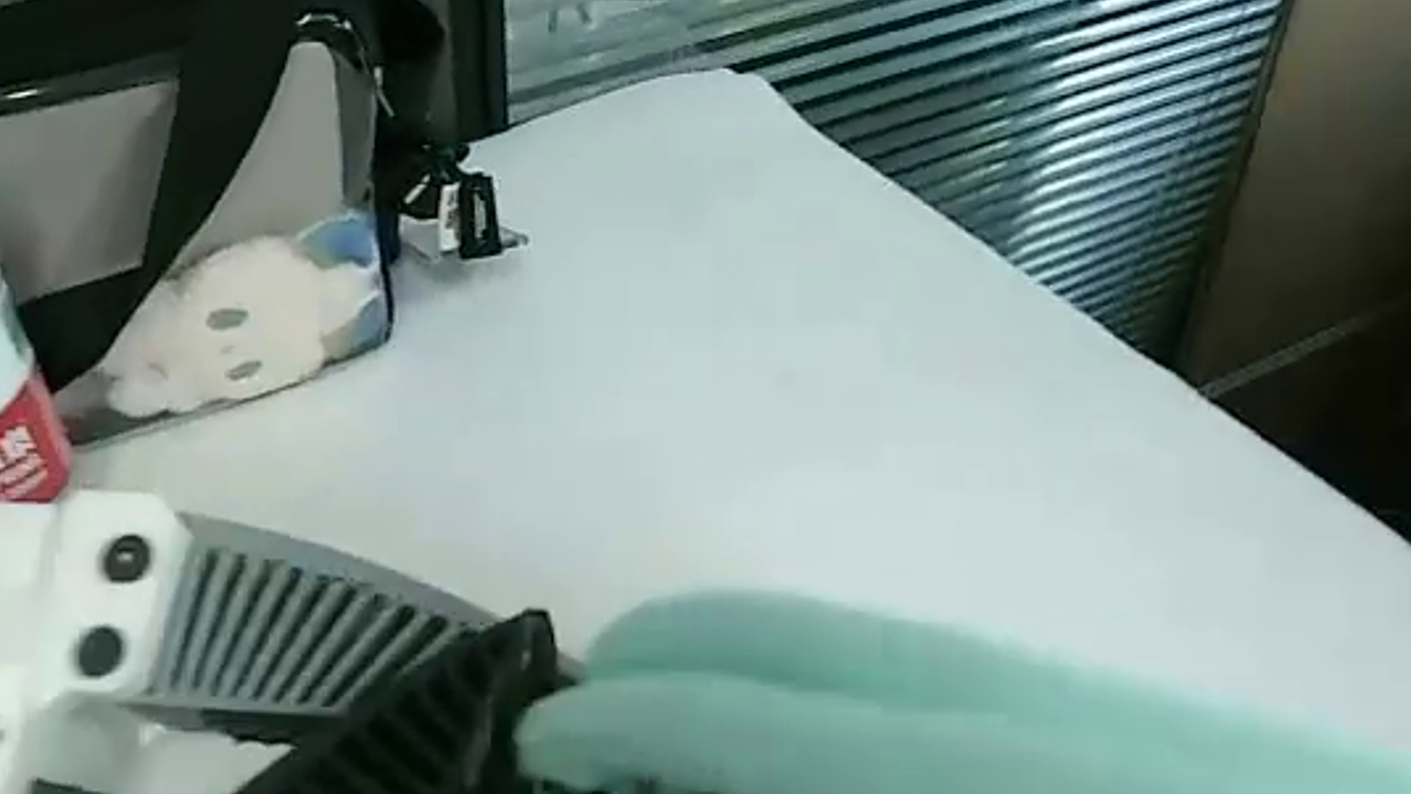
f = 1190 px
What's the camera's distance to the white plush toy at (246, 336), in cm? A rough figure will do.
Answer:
52 centimeters.
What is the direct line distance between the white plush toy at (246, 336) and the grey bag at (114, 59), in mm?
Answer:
130 millimeters.
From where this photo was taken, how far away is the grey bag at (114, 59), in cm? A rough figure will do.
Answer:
43 centimeters.
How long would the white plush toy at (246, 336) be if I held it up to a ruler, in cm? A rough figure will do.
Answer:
13 centimeters.
